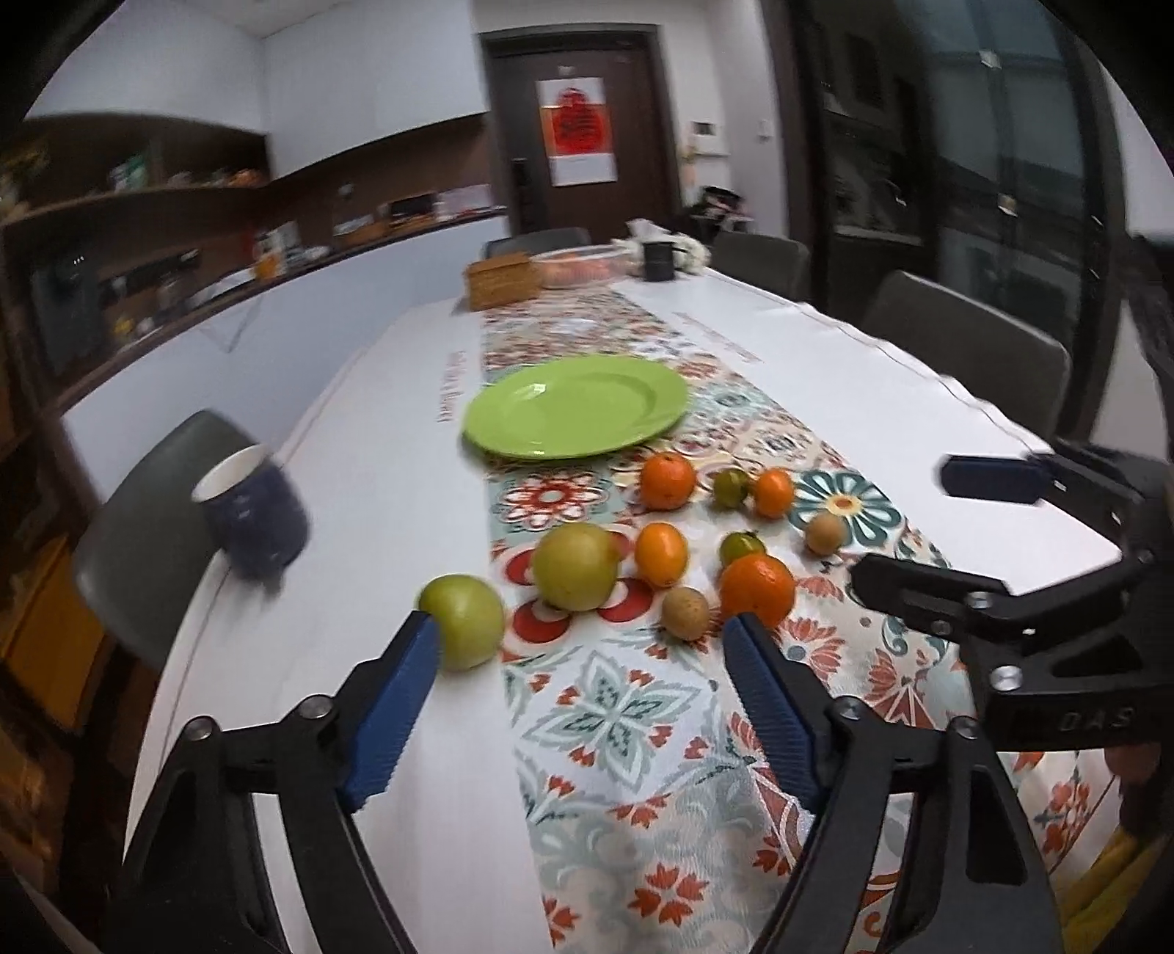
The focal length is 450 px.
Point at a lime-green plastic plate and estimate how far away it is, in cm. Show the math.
Location: (588, 405)
Edge pixels: (464, 418), (687, 396)
Apparent span = √((687 - 464)² + (418 - 396)²) = 224 px
Physical span ≈ 21.7 cm
Depth = focal length · physical span / apparent span = 450 · 21.7 / 224 = 43.6 cm
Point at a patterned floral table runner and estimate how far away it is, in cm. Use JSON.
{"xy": [666, 839], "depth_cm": 14.6}
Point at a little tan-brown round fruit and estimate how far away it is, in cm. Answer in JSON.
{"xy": [825, 534], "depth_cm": 24.5}
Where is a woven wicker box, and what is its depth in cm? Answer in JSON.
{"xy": [503, 279], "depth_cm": 92.8}
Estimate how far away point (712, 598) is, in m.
0.247
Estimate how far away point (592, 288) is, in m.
0.985
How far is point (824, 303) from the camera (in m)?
1.821
